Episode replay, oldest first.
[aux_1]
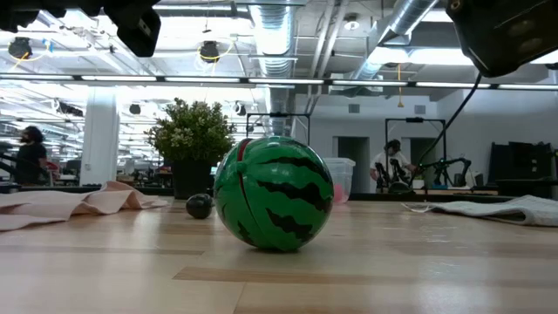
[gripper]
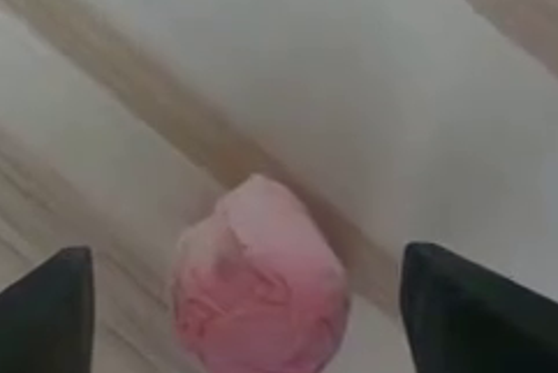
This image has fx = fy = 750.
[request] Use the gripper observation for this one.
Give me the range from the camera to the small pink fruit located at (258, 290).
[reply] I'd say 10.5 cm.
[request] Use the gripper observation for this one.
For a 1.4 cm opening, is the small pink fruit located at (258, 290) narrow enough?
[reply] nope
